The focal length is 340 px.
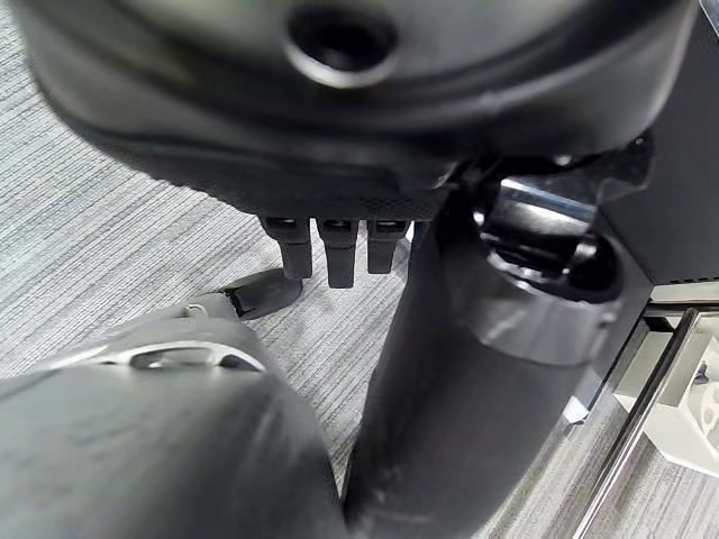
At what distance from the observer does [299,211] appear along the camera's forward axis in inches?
3.40

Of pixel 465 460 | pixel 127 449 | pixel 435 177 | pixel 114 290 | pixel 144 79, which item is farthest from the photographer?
pixel 114 290

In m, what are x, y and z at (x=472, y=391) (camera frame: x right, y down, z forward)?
(0.024, 0.028, 0.086)

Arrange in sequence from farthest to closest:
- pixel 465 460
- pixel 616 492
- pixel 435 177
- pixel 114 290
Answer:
pixel 616 492, pixel 114 290, pixel 465 460, pixel 435 177

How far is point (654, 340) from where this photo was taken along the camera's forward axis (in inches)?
31.45

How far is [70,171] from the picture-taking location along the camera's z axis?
52.2 cm

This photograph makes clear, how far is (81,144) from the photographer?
527 mm

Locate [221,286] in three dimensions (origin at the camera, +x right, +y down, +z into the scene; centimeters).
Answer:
(-26.1, 0.8, 57.6)

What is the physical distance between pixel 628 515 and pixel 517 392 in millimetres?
1096

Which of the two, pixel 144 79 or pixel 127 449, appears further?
pixel 127 449

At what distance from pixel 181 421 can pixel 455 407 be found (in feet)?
0.396

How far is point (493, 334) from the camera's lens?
79mm

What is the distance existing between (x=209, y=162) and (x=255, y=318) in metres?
0.536

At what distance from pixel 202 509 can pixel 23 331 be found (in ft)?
1.965

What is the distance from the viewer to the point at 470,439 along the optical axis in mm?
92

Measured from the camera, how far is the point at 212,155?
6.1 cm

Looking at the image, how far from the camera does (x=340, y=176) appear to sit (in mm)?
69

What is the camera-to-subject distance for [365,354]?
2.132 feet

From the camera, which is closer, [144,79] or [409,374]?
[144,79]

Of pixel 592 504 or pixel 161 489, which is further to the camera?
pixel 592 504

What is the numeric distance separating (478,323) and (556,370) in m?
0.021

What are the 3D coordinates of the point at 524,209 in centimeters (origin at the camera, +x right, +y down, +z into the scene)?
(3.3, -1.6, 7.5)
